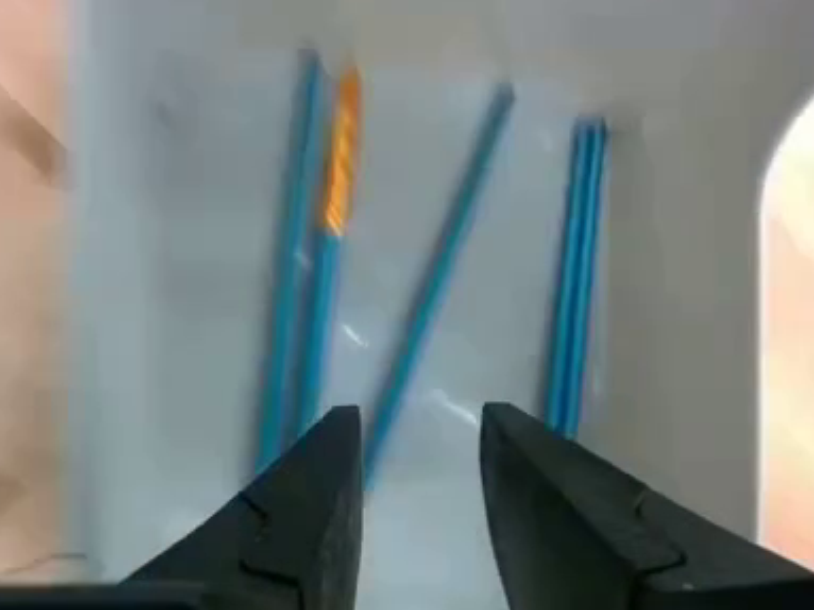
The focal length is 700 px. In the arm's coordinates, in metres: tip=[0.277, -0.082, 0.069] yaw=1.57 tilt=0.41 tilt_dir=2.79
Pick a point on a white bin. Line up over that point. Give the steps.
White bin: at (211, 1)
Spot straight below the gripper: (362, 406)
Error right in the picture ≈ -0.040 m
Error up in the picture ≈ 0.106 m
Picture right, in the arm's axes = (cos(yaw), sin(yaw)) = (cos(1.57), sin(1.57)) = (0.001, 1.000)
Picture up, in the arm's axes = (-sin(yaw), cos(yaw)) = (-1.000, 0.001)
Move = error right * picture right + error up * picture up = -0.040 * (0.001, 1.000) + 0.106 * (-1.000, 0.001) = (-0.106, -0.040) m
New position = tip + move = (0.277, -0.082) + (-0.106, -0.040) = (0.171, -0.122) m
Length of the move = sqrt((-0.106)^2 + (-0.040)^2) = 0.113 m
Lined up before the move (within 0.02 m)? 0.113 >= 0.02, so no
